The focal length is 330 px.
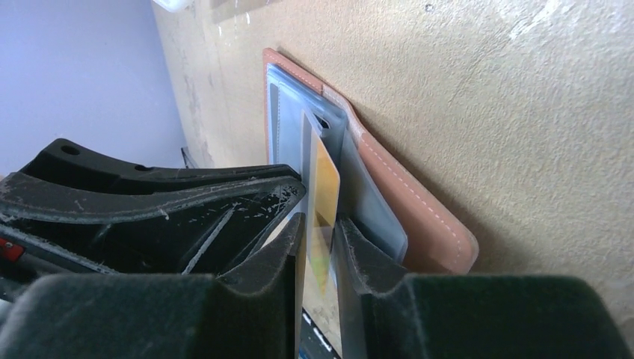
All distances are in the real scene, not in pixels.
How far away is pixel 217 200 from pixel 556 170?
0.13 meters

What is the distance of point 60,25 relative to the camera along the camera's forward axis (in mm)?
552

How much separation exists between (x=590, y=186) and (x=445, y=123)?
4.1 centimetres

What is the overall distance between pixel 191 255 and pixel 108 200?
4.3 centimetres

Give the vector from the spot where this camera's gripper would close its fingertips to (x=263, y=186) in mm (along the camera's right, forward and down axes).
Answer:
(-27, 6, -14)

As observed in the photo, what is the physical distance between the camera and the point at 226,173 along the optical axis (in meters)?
0.17

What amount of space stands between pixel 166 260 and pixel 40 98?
2.062ft

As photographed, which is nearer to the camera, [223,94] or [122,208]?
[122,208]

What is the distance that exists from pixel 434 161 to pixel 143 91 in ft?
2.28

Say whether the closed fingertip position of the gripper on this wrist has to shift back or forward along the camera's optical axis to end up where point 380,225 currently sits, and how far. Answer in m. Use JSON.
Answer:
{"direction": "back", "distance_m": 0.029}

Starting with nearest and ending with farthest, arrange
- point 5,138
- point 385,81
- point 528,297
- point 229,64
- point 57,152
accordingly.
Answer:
1. point 528,297
2. point 385,81
3. point 57,152
4. point 229,64
5. point 5,138

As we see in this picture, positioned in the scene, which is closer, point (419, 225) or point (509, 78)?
point (509, 78)

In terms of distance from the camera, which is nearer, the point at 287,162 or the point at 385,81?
the point at 385,81

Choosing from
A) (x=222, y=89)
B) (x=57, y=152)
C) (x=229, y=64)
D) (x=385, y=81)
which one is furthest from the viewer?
(x=222, y=89)

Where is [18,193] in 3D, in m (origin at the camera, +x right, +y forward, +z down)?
(-0.115, 0.121, 0.003)

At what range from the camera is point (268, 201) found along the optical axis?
0.524ft

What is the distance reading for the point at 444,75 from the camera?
0.314 feet

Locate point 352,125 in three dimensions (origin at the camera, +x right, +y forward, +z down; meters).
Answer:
(0.012, 0.132, -0.024)

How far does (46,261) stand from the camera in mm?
128

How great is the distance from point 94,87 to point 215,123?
39.4 cm

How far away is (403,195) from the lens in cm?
11.3

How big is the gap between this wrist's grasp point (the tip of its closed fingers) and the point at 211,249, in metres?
0.06

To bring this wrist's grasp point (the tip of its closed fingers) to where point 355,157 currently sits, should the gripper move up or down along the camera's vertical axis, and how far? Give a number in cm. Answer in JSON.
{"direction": "up", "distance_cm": 2.6}

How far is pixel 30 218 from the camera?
11.9cm

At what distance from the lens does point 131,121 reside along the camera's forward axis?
0.66 meters

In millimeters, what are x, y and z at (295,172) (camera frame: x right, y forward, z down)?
(-15, 174, -7)

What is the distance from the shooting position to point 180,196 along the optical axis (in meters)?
0.15
